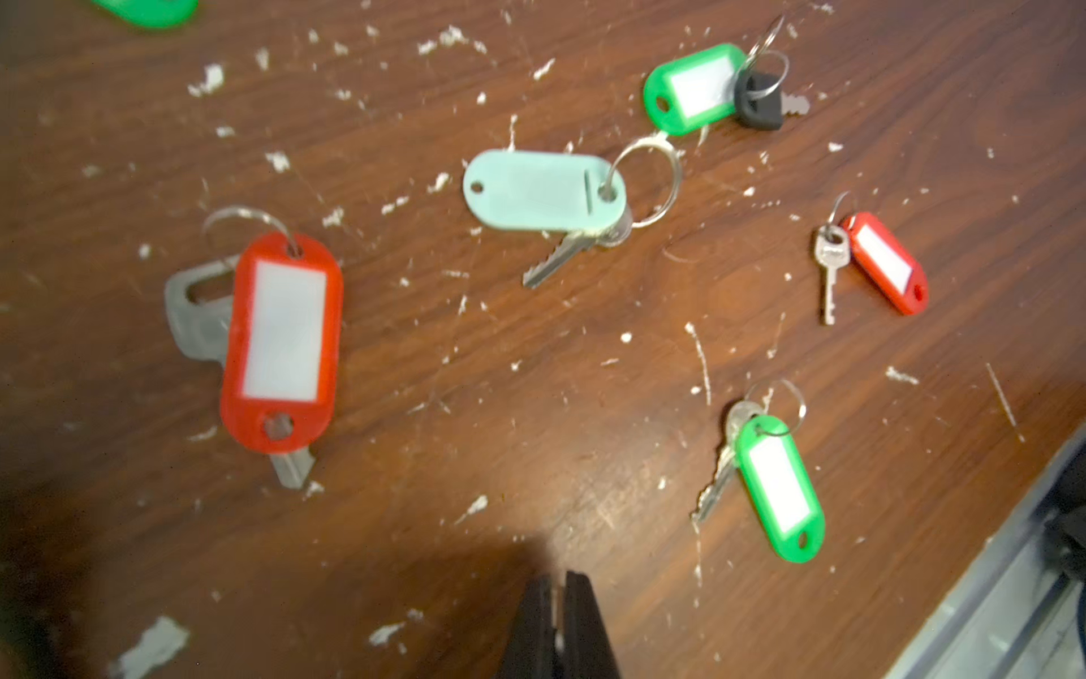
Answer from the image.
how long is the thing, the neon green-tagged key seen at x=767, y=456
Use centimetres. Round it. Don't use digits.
Five centimetres
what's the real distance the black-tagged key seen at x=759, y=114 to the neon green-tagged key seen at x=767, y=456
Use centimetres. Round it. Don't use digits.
Twelve centimetres
